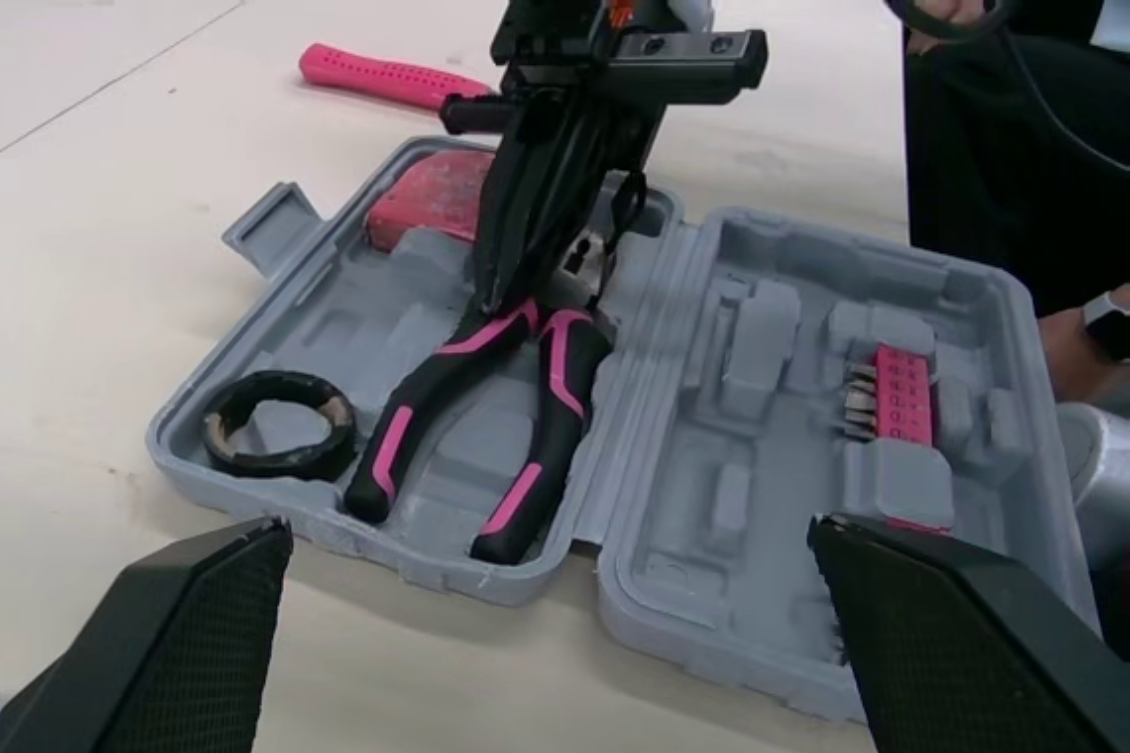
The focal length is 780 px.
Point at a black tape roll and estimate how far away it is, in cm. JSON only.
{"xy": [322, 460], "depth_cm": 21.4}
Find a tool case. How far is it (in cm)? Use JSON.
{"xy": [744, 312], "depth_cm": 26.5}
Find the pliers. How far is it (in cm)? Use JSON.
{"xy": [571, 335], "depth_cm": 24.8}
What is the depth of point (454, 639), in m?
0.20
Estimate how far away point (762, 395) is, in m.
0.24
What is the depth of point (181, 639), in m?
0.07
